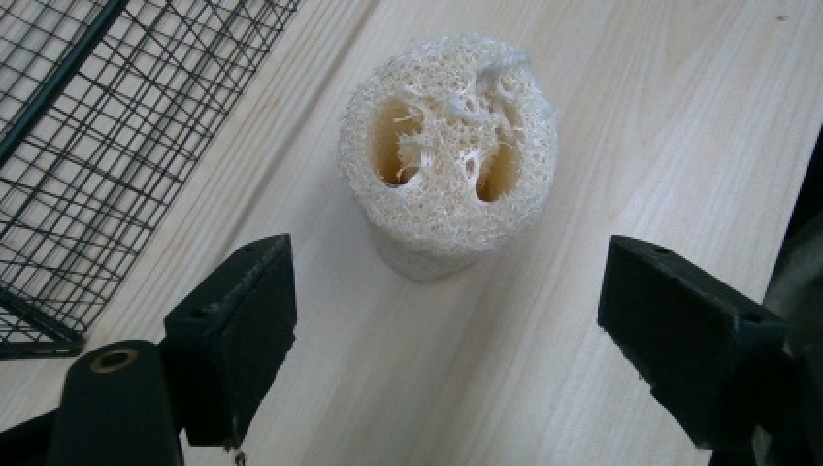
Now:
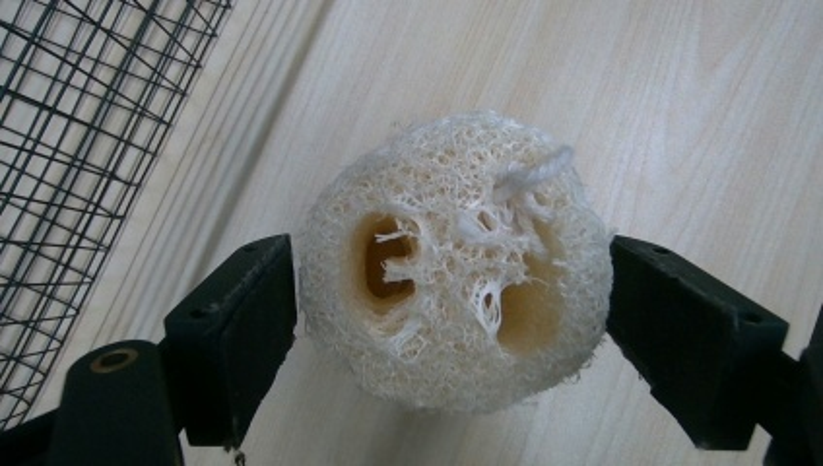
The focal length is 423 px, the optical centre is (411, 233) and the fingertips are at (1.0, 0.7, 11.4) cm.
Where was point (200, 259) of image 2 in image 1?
[251, 197]
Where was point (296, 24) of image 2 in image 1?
[344, 24]
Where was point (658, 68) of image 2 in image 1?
[633, 64]
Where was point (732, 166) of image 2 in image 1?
[694, 141]
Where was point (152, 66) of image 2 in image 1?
[231, 51]
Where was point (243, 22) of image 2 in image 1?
[304, 22]
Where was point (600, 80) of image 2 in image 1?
[584, 72]
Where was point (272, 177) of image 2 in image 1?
[315, 136]
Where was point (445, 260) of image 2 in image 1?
[440, 130]
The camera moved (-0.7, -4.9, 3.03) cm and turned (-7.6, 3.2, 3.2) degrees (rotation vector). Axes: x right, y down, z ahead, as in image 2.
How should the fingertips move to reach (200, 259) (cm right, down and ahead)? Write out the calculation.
In image 1: (251, 197)
Lens distortion: small
Without the rotation = (251, 197) rotated by (7.6, -3.2, -3.2) degrees = (216, 148)
Parallax in y = 148 - 259 = -111 px
Pixels from centre = 148 - 233 = -85 px
Depth = (focal length · move down - pixels from centre · move ahead) / parallax = (423 · (-4.9) - (-85) · 3.03) / (-111) = (-2072.7 - (-257.55)) / (-111) = -1815.15 / (-111) = 16.4 cm
Right of the camera = (x - centre x) · depth / focal length = (200 - 411) · 16.4 / 423 = -8.2 cm
Down from the camera = (y - centre y) · depth / focal length = (259 - 233) · 16.4 / 423 = 1.0 cm
Offset = (right, down, depth) - fingertips = (-8.2, 1.0, 16.4) - (1.0, 0.7, 11.4) = (-9.2, 0.3, 5.0) cm
Between the fingers? no
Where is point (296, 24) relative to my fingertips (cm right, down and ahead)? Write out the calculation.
In image 1: (344, 24)
Lens distortion: small
Without the rotation = (344, 24) rotated by (7.6, -3.2, -3.2) degrees = (299, -49)
Parallax in y = -49 - 24 = -73 px
Pixels from centre = -49 - 233 = -282 px
Depth = (focal length · move down - pixels from centre · move ahead) / parallax = (423 · (-4.9) - (-282) · 3.03) / (-73) = (-2072.7 - (-854.46)) / (-73) = -1218.24 / (-73) = 16.7 cm
Right of the camera = (x - centre x) · depth / focal length = (296 - 411) · 16.7 / 423 = -4.5 cm
Down from the camera = (y - centre y) · depth / focal length = (24 - 233) · 16.7 / 423 = -8.3 cm
Offset = (right, down, depth) - fingertips = (-4.5, -8.3, 16.7) - (1.0, 0.7, 11.4) = (-5.5, -9.0, 5.3) cm
Between the fingers? no
